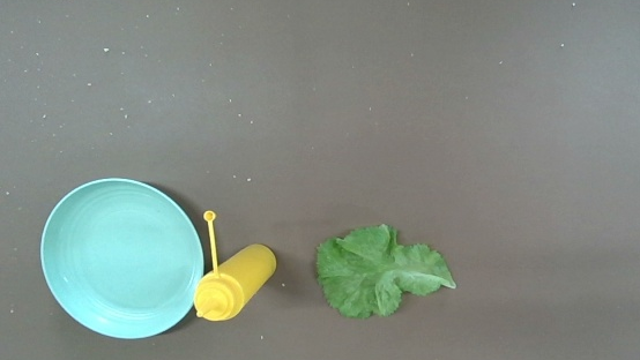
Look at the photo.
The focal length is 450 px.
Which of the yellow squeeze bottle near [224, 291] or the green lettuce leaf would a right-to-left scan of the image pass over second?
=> the yellow squeeze bottle
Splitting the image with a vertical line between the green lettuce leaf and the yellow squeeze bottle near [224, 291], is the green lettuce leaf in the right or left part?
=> right
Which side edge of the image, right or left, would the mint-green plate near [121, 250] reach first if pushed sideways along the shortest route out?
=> left
